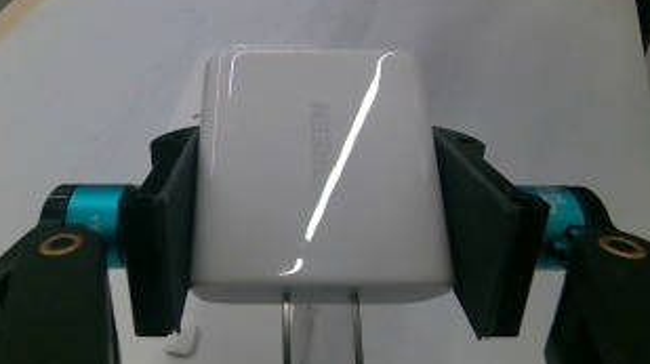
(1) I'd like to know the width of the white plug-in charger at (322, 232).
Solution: 1.9 in.
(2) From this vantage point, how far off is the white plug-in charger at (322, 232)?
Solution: 3.5 in.
